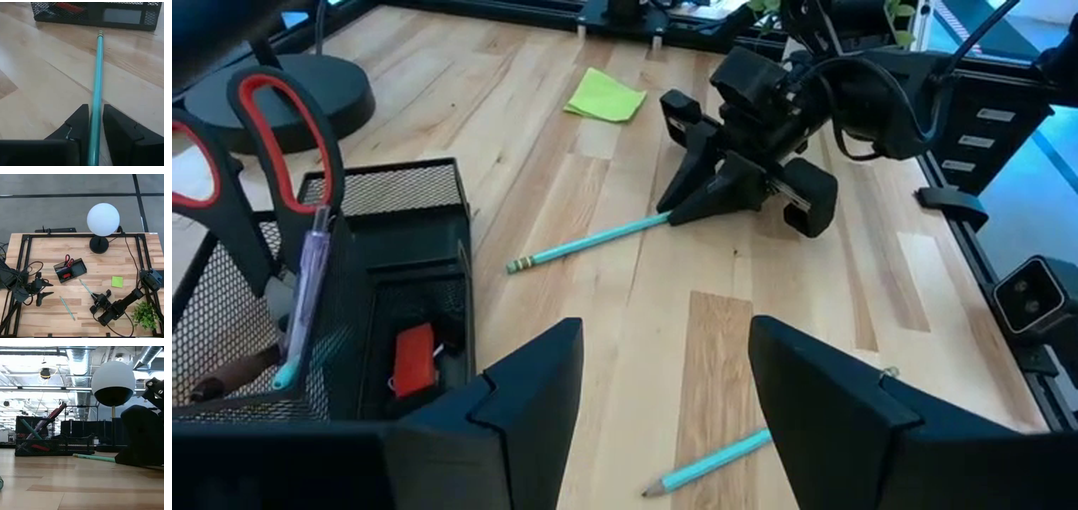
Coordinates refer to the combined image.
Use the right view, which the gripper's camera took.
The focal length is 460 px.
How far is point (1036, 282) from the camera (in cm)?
31.7
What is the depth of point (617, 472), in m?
0.25
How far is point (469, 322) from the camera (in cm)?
26.8
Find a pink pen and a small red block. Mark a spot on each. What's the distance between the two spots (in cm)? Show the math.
Pink pen: at (306, 296), depth ≈ 19.4 cm
Small red block: at (416, 353), depth ≈ 26.6 cm
Gap in the image plane ≈ 4.1 cm
Depth gap = 26.6 - 19.4 = 7.2 cm
Straight-line distance = √(gap in the image plane² + depth gap²) = √(4.1² + 7.2²) = 8.3 cm
